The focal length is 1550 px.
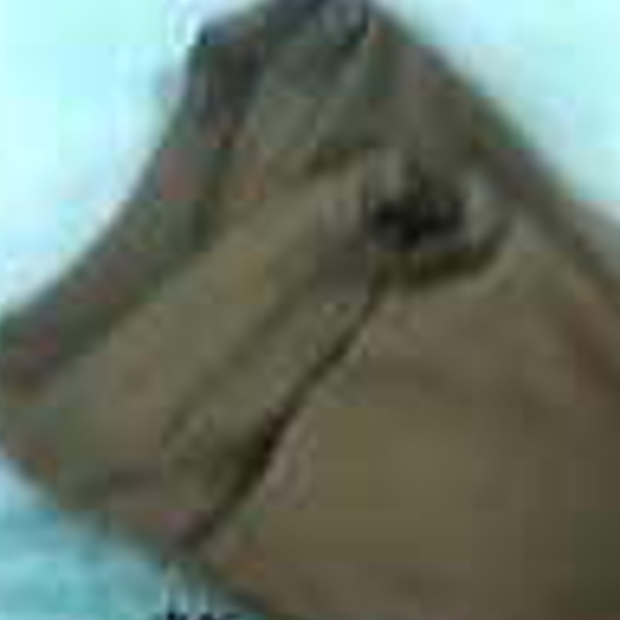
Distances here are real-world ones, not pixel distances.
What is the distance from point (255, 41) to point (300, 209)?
53 millimetres

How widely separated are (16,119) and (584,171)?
19.2cm

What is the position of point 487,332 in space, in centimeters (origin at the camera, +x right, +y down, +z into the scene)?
(5.4, 0.7, 47.8)

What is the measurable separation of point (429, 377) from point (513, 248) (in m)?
0.048

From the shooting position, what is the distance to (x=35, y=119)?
43.1 centimetres

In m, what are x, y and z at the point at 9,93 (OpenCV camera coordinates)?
(-0.083, -0.060, 0.429)

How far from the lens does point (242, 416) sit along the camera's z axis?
43.5 cm

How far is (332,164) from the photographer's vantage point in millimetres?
466

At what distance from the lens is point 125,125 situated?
44.4 centimetres

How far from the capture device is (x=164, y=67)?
1.486ft

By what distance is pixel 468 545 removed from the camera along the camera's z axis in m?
0.464

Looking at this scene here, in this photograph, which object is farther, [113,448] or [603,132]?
[603,132]

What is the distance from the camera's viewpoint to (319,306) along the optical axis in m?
0.455

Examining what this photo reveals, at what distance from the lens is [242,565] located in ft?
1.410

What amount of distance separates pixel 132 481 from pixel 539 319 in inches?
5.63

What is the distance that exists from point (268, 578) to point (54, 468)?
2.72 inches

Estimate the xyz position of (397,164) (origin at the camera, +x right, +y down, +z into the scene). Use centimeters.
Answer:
(2.6, -4.3, 46.7)

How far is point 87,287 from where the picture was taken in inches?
16.75

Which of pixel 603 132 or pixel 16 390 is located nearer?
pixel 16 390

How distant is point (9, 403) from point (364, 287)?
115 mm
